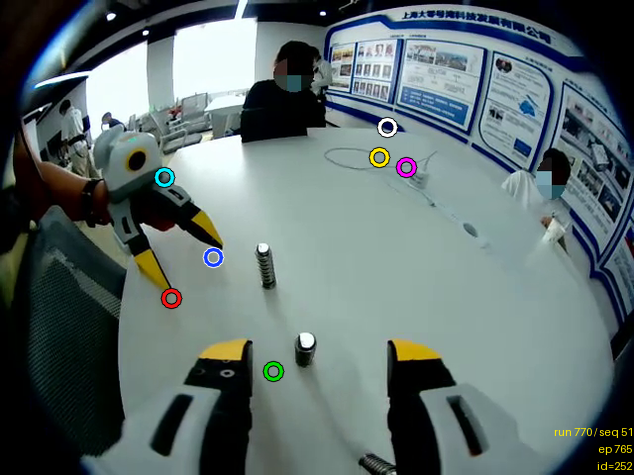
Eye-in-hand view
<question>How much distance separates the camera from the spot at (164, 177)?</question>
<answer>20.0 cm.</answer>
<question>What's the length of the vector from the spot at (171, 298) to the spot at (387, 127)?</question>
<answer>311.7 cm.</answer>
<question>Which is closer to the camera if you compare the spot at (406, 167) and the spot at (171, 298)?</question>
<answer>The spot at (171, 298).</answer>
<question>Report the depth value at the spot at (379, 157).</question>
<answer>55.6 cm.</answer>
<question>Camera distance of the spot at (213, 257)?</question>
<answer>24.4 cm.</answer>
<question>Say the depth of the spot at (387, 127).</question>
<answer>252.7 cm.</answer>
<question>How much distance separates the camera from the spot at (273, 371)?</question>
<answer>15.7 cm.</answer>
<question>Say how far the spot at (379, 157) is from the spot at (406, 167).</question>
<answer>8.4 cm.</answer>
